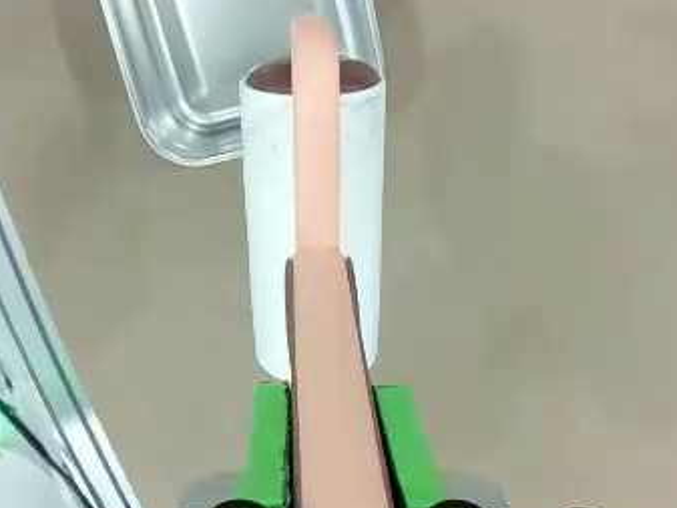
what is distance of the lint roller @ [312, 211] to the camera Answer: 7.3 inches
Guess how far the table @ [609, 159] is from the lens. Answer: 17.0 inches
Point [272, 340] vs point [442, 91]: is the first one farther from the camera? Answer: no
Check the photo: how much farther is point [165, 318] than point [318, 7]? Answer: 2.8 inches
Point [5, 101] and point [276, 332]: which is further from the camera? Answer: point [5, 101]
